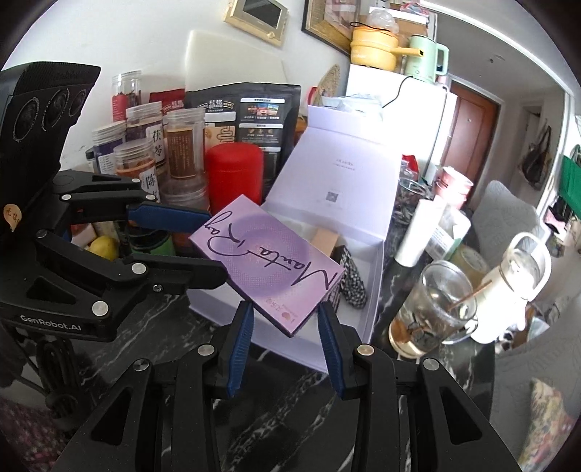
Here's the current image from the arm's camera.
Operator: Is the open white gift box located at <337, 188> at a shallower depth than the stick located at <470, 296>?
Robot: No
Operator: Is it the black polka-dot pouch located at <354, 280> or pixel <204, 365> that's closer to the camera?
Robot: pixel <204, 365>
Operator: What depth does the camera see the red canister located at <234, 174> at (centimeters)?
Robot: 33.0
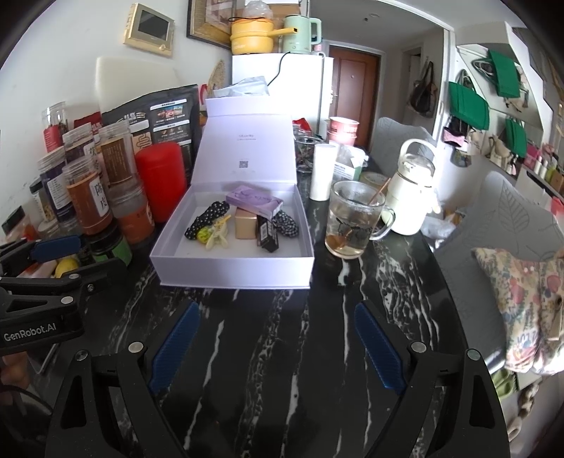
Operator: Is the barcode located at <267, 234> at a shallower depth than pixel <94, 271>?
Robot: No
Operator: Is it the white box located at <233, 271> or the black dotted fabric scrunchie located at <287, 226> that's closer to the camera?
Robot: white box
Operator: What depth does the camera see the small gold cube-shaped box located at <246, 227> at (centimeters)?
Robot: 35.9
